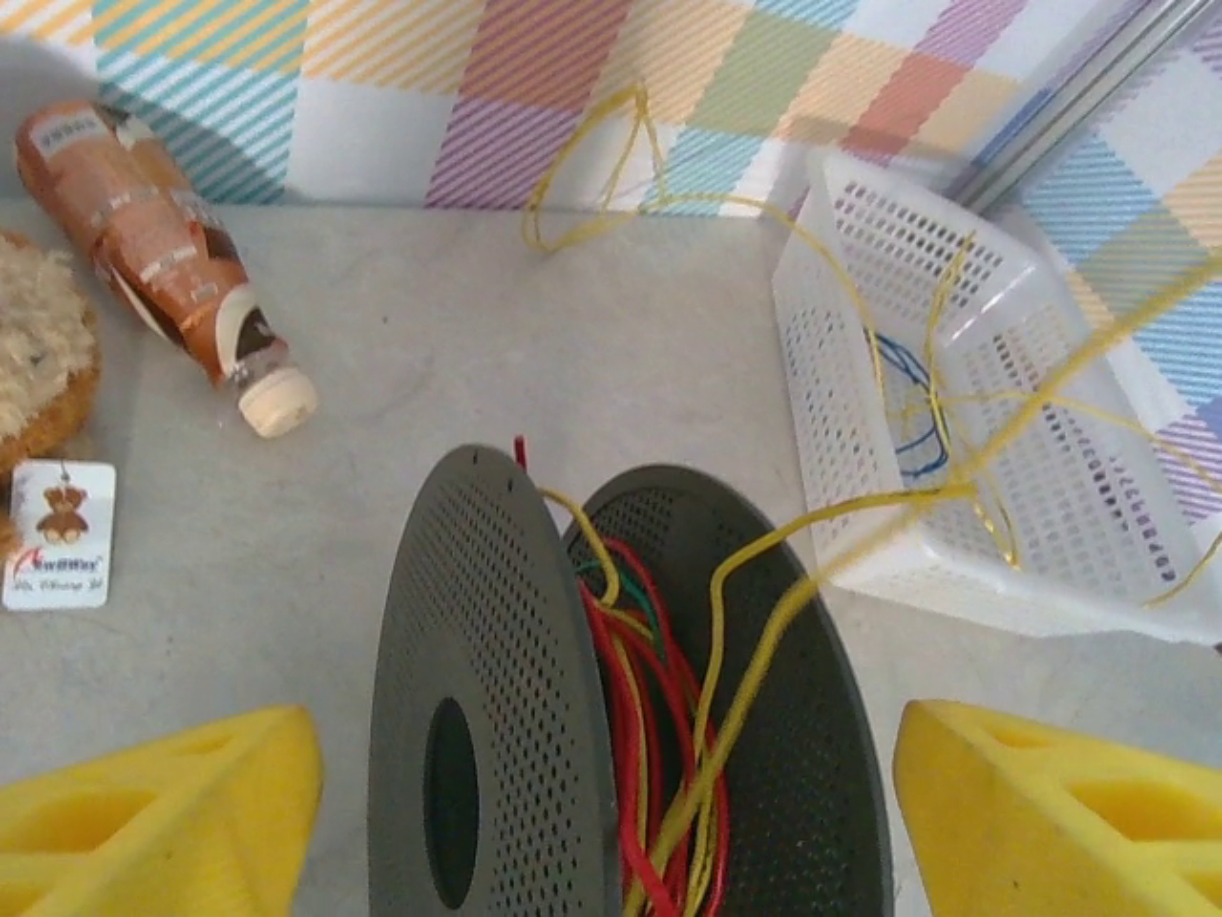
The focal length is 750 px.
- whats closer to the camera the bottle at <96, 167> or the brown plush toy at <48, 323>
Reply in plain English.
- Between the bottle at <96, 167> and the brown plush toy at <48, 323>, the lens is nearest to the brown plush toy.
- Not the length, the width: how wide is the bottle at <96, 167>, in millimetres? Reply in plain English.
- The width of the bottle at <96, 167> is 53 mm.
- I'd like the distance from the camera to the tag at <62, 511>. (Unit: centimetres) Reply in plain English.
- The tag at <62, 511> appears at a camera distance of 28.1 cm.
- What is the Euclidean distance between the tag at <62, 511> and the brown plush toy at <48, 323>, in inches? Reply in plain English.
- The distance of the tag at <62, 511> from the brown plush toy at <48, 323> is about 2.8 in.
